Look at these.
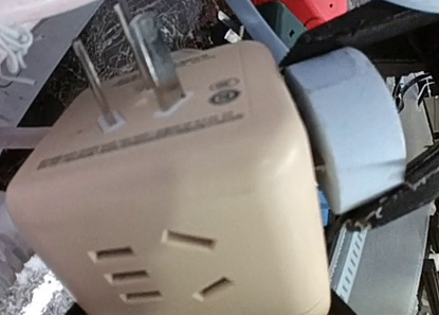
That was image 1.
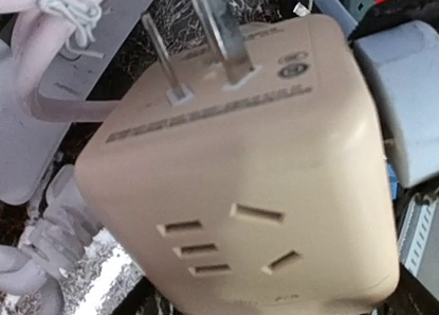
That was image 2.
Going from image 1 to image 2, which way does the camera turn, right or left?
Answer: left
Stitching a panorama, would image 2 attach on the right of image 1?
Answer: no
